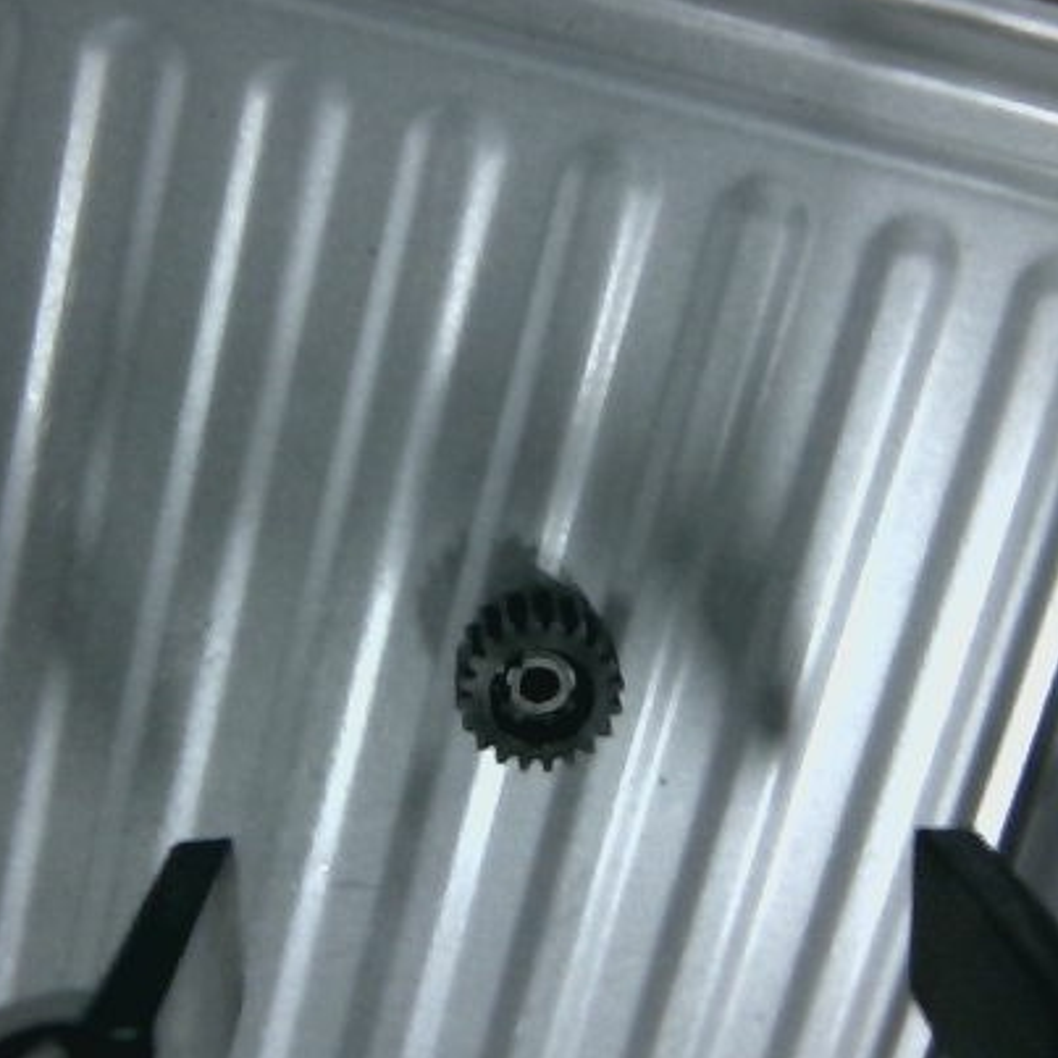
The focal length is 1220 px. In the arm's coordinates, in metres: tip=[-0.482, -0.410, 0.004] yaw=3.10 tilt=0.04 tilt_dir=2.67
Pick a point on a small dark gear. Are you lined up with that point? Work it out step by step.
Small dark gear: at (539, 689)
Spot straight below the gripper: (560, 837)
Offset right in the image ≈ -0.003 m
Offset up in the image ≈ 0.025 m
Image right, in the arm's axes = (cos(yaw), sin(yaw)) = (cos(3.10), sin(3.10)) = (-0.999, 0.042)
Image up, in the arm's axes = (-sin(yaw), cos(yaw)) = (-0.042, -0.999)
Move = offset right × image right + offset up × image up = -0.003 × (-0.999, 0.042) + 0.025 × (-0.042, -0.999) = (0.002, -0.025) m
New position = tip + move = (-0.482, -0.410) + (0.002, -0.025) = (-0.480, -0.435) m
Length of the move = √(0.002² + (-0.025)²) = 0.025 m
Lined up (within 0.02 m)? 0.025 ≥ 0.02, so no
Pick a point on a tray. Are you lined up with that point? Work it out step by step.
Tray: at (30, 198)
Spot straight below the gripper: (560, 837)
Offset right in the image ≈ -0.066 m
Offset up in the image ≈ 0.088 m
Image right, in the arm's axes = (cos(yaw), sin(yaw)) = (cos(3.10), sin(3.10)) = (-0.999, 0.042)
Image up, in the arm's axes = (-sin(yaw), cos(yaw)) = (-0.042, -0.999)
Move = offset right × image right + offset up × image up = -0.066 × (-0.999, 0.042) + 0.088 × (-0.042, -0.999) = (0.062, -0.091) m
New position = tip + move = (-0.482, -0.410) + (0.062, -0.091) = (-0.420, -0.501) m
Length of the move = √(0.062² + (-0.091)²) = 0.110 m
Lined up (within 0.02 m)? 0.110 ≥ 0.02, so no
